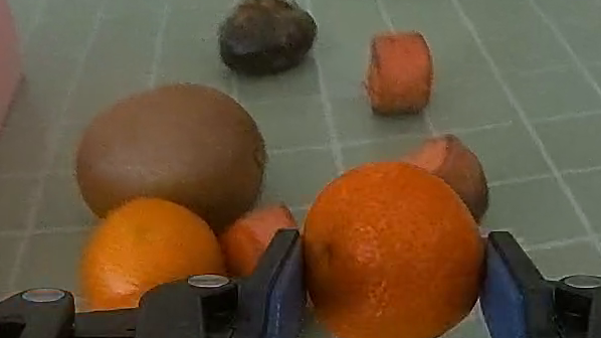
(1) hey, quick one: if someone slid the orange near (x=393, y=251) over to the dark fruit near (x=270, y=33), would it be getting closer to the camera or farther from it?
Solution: Farther.
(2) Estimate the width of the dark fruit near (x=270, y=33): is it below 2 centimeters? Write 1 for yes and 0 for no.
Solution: 0
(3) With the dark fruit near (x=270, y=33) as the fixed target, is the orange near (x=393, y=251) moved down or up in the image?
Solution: Up.
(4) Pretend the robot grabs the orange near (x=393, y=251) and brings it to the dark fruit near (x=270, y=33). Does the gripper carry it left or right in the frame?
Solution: Left.
